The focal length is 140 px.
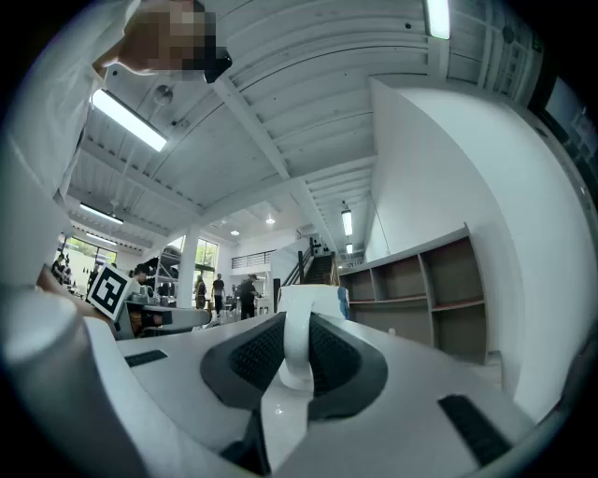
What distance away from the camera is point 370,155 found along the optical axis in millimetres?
1611

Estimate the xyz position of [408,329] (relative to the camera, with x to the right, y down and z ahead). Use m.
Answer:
(0.646, 0.526, 0.627)

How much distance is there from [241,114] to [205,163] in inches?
42.02

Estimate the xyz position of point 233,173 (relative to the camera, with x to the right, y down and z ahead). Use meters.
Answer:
(-1.048, -1.060, 1.962)

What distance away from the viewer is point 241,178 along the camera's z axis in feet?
6.86

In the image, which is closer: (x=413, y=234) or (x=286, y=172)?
(x=413, y=234)

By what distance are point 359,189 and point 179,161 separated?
122.21 inches

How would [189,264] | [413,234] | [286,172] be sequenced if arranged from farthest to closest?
[189,264], [286,172], [413,234]

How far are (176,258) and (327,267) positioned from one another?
4.95 meters

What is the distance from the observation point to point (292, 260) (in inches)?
204.81

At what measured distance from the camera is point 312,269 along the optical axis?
5.75 m

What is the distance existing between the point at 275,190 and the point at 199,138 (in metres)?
1.30

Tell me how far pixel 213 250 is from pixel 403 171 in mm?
5577

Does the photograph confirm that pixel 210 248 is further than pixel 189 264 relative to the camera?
Yes

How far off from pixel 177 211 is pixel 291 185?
266.5cm

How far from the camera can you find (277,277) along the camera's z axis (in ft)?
12.98

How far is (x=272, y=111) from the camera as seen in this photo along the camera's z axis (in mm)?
1211

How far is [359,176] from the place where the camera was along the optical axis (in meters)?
2.25

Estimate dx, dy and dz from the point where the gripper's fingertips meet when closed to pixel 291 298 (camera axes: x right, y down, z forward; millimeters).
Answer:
(0, -6, 4)

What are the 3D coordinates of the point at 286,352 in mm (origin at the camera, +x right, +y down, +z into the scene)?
(-11, 89, 94)

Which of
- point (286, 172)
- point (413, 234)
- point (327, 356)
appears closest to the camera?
point (327, 356)

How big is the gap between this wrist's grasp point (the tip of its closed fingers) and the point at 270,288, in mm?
3918

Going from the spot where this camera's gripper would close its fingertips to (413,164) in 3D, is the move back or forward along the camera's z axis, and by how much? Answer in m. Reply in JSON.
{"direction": "forward", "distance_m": 0.749}

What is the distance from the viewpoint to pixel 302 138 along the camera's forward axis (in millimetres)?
1570

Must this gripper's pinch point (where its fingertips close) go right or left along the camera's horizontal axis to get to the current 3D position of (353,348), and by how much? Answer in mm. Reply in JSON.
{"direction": "right", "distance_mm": 35}

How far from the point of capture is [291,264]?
4988mm
